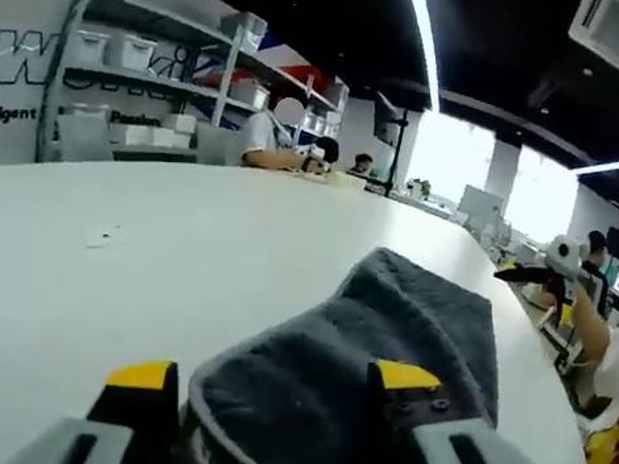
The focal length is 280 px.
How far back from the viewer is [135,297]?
199 mm

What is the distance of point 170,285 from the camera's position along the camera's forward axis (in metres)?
0.24

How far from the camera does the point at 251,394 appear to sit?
11.2 centimetres

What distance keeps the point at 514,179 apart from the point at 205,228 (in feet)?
20.71

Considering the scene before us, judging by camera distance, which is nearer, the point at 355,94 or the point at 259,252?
the point at 259,252

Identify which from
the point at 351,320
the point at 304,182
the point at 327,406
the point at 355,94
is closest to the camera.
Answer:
the point at 327,406

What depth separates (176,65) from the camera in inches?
89.37

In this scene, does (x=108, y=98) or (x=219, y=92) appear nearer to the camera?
(x=108, y=98)

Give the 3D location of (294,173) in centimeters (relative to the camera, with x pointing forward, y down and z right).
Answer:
(165.7, -35.6, -8.6)

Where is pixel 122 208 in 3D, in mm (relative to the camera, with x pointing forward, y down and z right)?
(381, -40, -307)

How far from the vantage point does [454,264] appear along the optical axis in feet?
2.09

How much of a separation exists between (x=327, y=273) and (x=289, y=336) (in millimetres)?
213

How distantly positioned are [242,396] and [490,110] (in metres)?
6.03

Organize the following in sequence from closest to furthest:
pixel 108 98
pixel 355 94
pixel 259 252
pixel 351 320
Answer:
pixel 351 320
pixel 259 252
pixel 108 98
pixel 355 94

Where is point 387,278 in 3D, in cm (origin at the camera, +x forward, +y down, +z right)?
(28.1, 4.8, 8.2)

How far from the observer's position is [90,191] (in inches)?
16.31

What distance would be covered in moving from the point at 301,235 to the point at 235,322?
302 millimetres

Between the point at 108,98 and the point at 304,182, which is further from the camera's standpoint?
the point at 108,98

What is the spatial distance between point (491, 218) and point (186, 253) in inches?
232.02

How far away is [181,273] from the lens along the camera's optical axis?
0.26m

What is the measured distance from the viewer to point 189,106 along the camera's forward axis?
2471 mm

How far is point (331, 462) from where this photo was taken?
8.9 cm

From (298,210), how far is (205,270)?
1.444 ft
